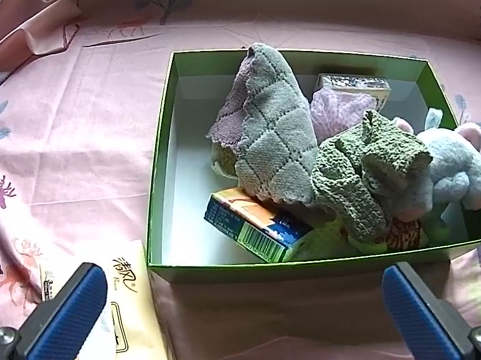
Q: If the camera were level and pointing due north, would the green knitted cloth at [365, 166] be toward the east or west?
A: East
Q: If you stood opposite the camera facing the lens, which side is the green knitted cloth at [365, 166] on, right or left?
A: Left
